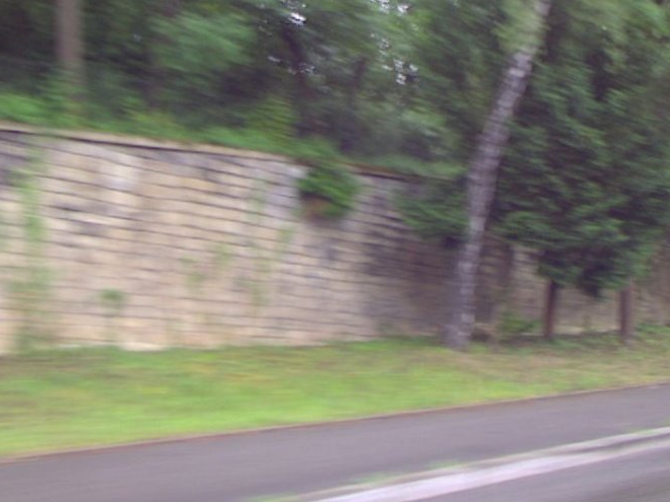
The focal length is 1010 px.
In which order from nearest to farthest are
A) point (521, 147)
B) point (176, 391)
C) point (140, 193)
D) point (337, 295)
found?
point (176, 391) < point (140, 193) < point (521, 147) < point (337, 295)

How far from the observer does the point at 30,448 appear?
8.12 meters

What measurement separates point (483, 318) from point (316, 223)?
5.33 metres

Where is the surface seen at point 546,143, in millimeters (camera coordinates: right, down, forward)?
(3314, -1629, 16435)

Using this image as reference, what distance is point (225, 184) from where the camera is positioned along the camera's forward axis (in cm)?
1614

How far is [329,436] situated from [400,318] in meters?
10.0

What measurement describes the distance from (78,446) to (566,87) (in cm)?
1047

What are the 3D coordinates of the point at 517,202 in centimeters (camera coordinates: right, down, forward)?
(311, -80, 1779)

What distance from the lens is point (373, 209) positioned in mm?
18813

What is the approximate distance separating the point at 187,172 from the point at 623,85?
7072 mm

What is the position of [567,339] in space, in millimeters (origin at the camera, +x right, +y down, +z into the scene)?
(4544, 1693, 20331)

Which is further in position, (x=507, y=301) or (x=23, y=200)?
(x=507, y=301)

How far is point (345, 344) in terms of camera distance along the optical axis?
1720 centimetres

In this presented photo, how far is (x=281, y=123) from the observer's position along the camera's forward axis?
57.9 ft

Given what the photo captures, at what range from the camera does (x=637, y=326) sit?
22350 mm

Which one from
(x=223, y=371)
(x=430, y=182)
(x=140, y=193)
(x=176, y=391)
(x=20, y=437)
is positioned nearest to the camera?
(x=20, y=437)

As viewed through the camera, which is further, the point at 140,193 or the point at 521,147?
the point at 521,147

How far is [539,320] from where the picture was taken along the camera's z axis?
868 inches

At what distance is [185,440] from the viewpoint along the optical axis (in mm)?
8849

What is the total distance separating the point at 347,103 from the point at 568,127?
184 inches

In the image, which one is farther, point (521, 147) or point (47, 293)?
point (521, 147)

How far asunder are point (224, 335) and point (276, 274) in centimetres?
148

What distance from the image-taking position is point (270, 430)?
9.59 meters
